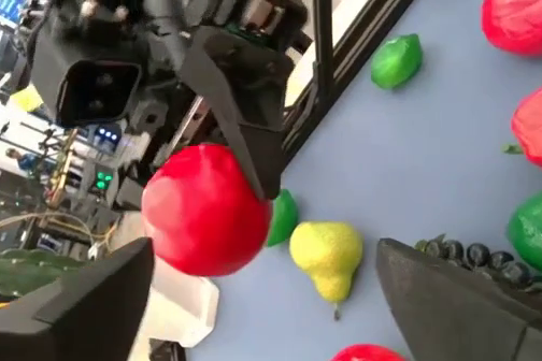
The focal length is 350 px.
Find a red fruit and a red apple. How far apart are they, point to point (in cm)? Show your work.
Red fruit: at (205, 214), depth ≈ 15.3 cm
Red apple: at (528, 26), depth ≈ 29.0 cm
Gap in the image plane ≈ 30.1 cm
Depth gap = 29.0 - 15.3 = 13.7 cm
Straight-line distance = √(gap in the image plane² + depth gap²) = √(30.1² + 13.7²) = 33.1 cm
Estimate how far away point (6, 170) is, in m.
4.665
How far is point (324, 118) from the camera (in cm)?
56.3
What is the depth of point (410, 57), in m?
0.418
